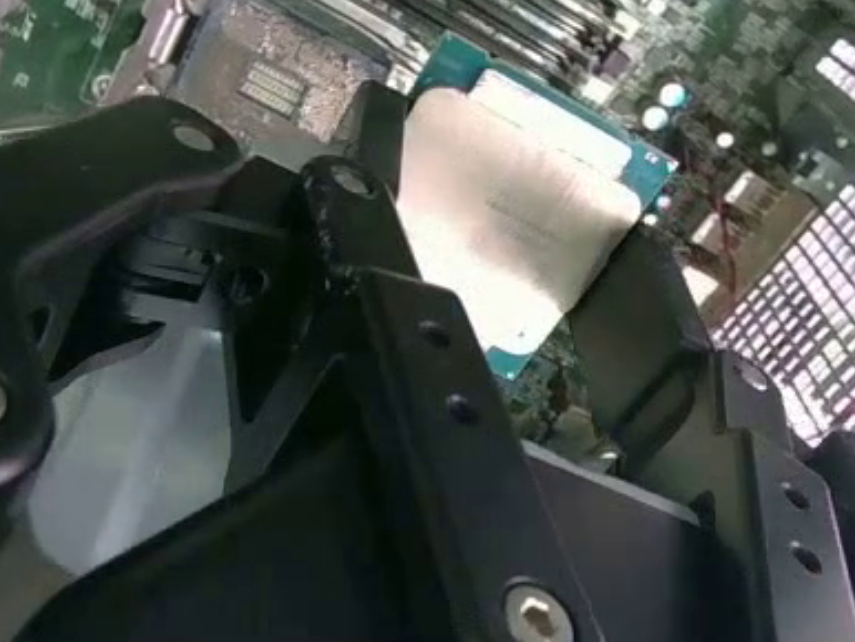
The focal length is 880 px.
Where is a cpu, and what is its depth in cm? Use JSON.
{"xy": [517, 231], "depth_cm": 14.8}
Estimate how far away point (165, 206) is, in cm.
9.6
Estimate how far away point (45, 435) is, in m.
0.06
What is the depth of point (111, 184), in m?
0.09
